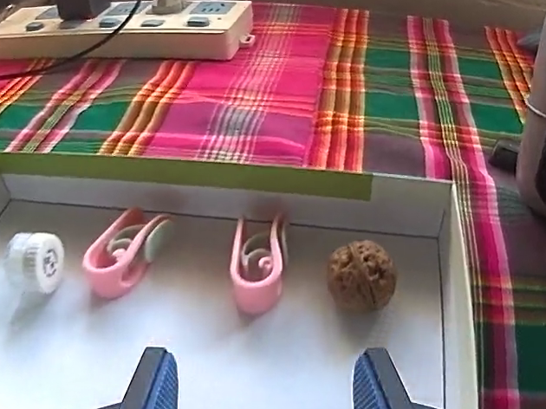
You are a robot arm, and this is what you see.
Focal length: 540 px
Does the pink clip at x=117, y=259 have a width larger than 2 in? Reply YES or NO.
NO.

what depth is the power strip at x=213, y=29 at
39.3 cm from the camera.

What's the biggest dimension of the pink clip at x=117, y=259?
Looks like 4.6 cm.

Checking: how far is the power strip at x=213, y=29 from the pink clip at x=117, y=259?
23.7 cm or so.

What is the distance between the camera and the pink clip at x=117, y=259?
Roughly 22.8 cm.

